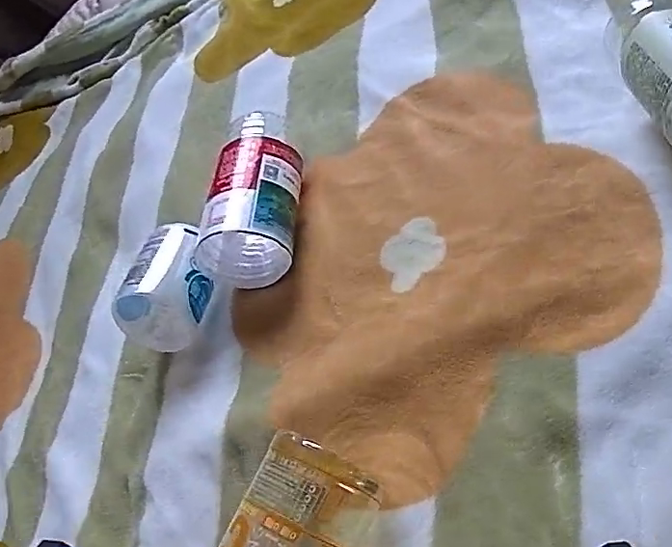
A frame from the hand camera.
the spot at column 74, row 108 distance from lens: 777 mm.
the spot at column 112, row 4 depth value: 809 mm.
the spot at column 577, row 376 or the spot at column 626, row 525 nearer camera: The spot at column 626, row 525.
the spot at column 175, row 390 range from camera: 388 mm.
the spot at column 82, row 214 depth (from camera): 616 mm.
the spot at column 168, row 348 z-depth: 397 mm.
spatial distance the spot at column 175, row 390 to the spot at column 112, row 4: 699 mm.
